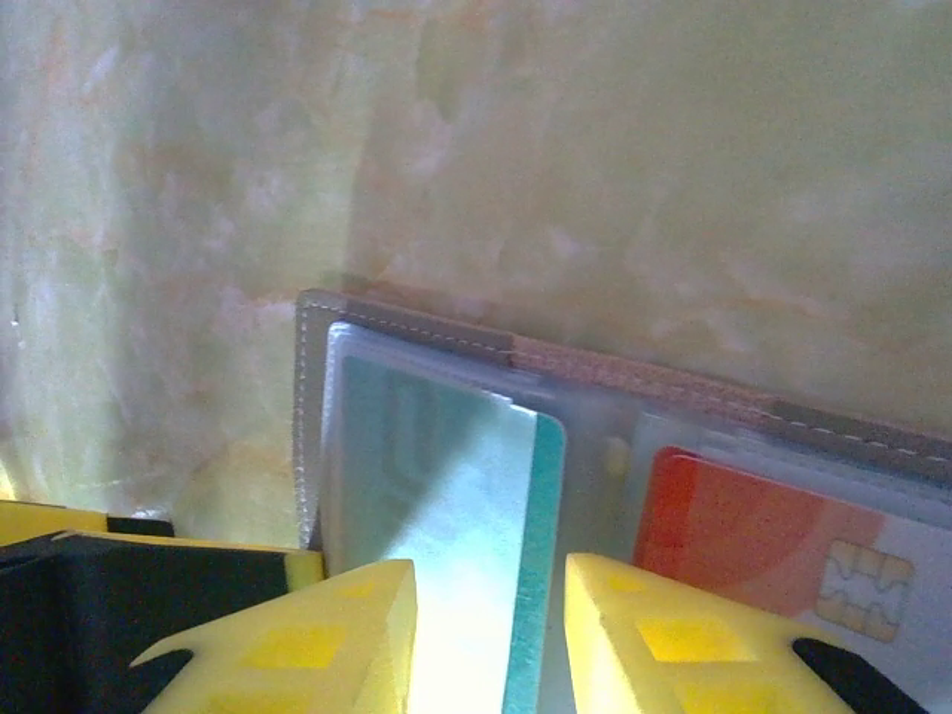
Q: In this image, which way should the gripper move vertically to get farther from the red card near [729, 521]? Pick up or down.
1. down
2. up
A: 1
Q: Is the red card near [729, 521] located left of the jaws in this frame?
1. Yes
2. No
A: 2
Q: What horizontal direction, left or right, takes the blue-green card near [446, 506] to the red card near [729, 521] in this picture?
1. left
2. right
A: 2
